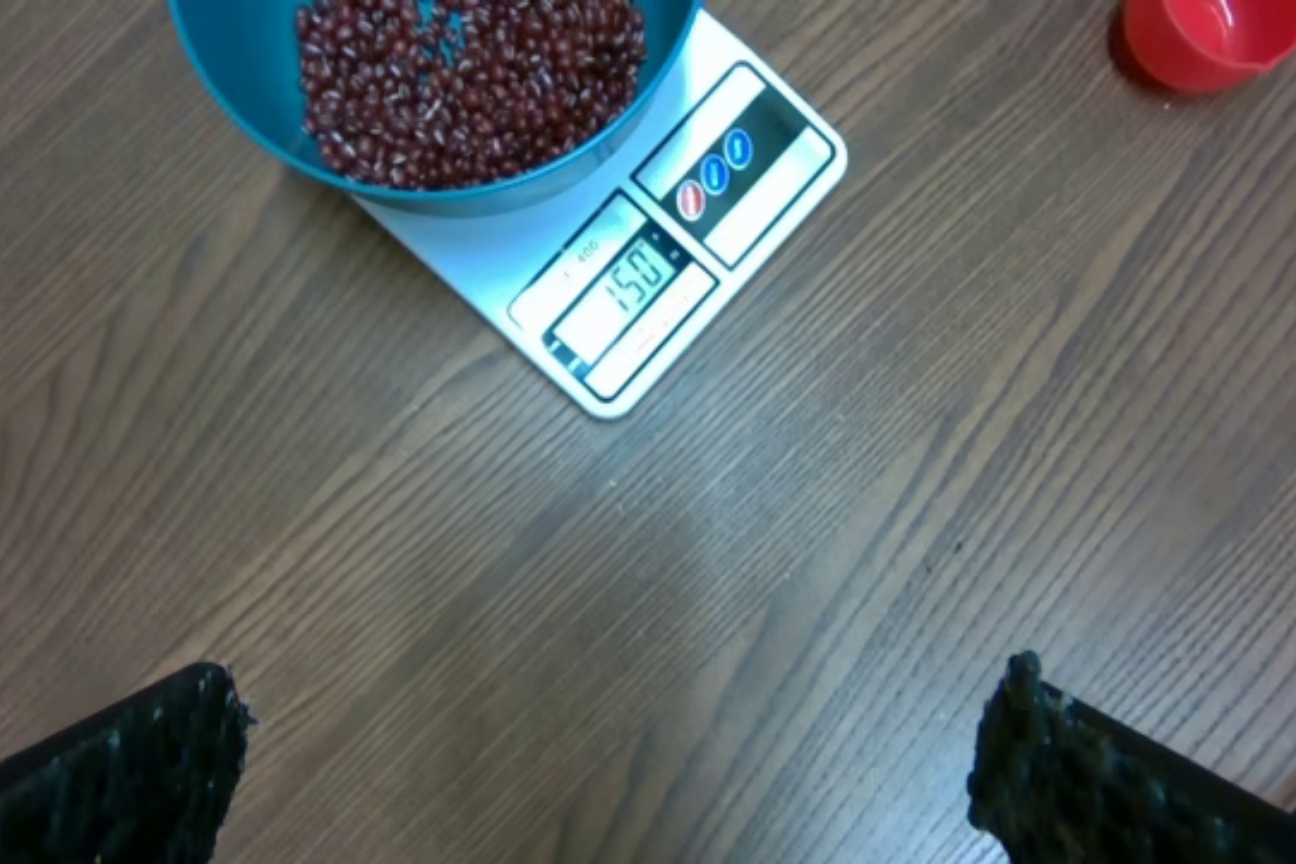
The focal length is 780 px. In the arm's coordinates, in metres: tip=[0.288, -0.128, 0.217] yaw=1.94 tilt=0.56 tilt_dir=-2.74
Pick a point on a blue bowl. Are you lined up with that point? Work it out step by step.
Blue bowl: at (248, 73)
Going straight down, the gripper lands at: (634, 574)
Error right in the image: about -0.128 m
Error up in the image: about 0.168 m
Image right, in the arm's axes = (cos(yaw), sin(yaw)) = (cos(1.94), sin(1.94)) = (-0.361, 0.933)
Image up, in the arm's axes = (-sin(yaw), cos(yaw)) = (-0.933, -0.361)
Move = error right * image right + error up * image up = -0.128 * (-0.361, 0.933) + 0.168 * (-0.933, -0.361) = (-0.111, -0.180) m
Goal = tip + move = (0.288, -0.128) + (-0.111, -0.180) = (0.177, -0.308) m
Distance to move = sqrt((-0.111)^2 + (-0.180)^2) = 0.211 m
Lined up (within 0.02 m)? 0.211 >= 0.02, so no
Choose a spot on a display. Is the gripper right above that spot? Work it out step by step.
Display: at (644, 272)
Going straight down, the gripper lands at: (634, 574)
Error right in the image: about 0.004 m
Error up in the image: about 0.121 m
Image right, in the arm's axes = (cos(yaw), sin(yaw)) = (cos(1.94), sin(1.94)) = (-0.361, 0.933)
Image up, in the arm's axes = (-sin(yaw), cos(yaw)) = (-0.933, -0.361)
Move = error right * image right + error up * image up = 0.004 * (-0.361, 0.933) + 0.121 * (-0.933, -0.361) = (-0.114, -0.040) m
Goal = tip + move = (0.288, -0.128) + (-0.114, -0.040) = (0.174, -0.168) m
Distance to move = sqrt((-0.114)^2 + (-0.040)^2) = 0.121 m
Lined up (within 0.02 m)? 0.121 >= 0.02, so no
